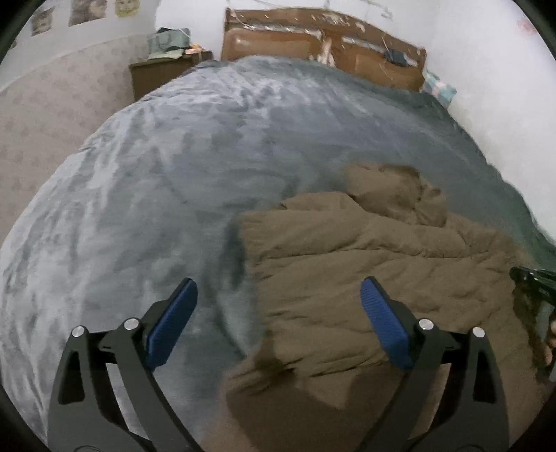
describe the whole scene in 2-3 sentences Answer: It's a bedroom with a grey-covered bed and a brown wooden headboard against a pale wall. A dark, shiny padded garment lies across the bed. Black gripper parts poke into the bottom and right side of the frame.
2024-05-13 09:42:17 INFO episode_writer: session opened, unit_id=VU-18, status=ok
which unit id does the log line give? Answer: The unit id is VU-18.
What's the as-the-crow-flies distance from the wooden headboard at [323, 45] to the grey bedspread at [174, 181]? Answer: 68.8 inches.
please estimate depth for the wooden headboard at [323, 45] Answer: 48.9 inches.
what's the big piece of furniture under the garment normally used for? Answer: Sleeping on
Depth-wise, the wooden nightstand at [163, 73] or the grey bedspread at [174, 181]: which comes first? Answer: The grey bedspread.
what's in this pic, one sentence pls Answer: A dark, shiny jacket is laid out on a grey-covered bed, with black gripper fingers showing at the bottom edge.
